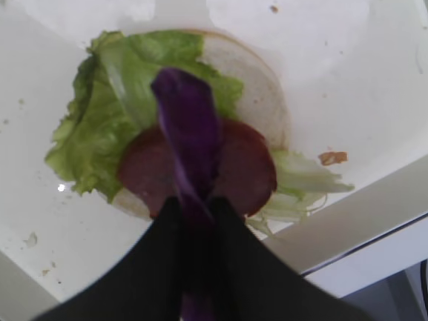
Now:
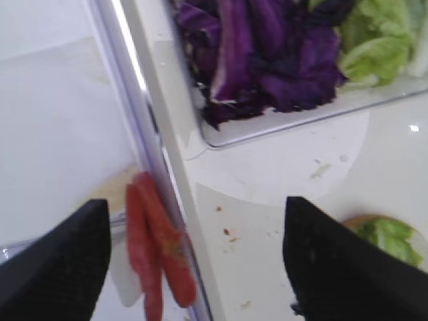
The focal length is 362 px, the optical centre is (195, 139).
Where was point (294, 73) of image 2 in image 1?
out of view
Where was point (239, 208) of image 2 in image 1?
out of view
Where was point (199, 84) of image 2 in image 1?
out of view
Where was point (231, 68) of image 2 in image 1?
out of view
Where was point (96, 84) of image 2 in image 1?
out of view
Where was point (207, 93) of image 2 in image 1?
out of view
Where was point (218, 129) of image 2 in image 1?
out of view
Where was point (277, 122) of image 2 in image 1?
out of view
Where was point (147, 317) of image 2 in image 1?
out of view
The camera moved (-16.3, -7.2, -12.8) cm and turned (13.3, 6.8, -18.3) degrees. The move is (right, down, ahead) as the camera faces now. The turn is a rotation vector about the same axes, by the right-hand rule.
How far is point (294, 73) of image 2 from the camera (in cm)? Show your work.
Match in image 1: out of view, so can't triangulate
Depth by eye: about 22.2 cm
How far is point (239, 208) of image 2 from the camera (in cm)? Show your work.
Match in image 1: out of view, so can't triangulate
Depth by eye: about 27.5 cm
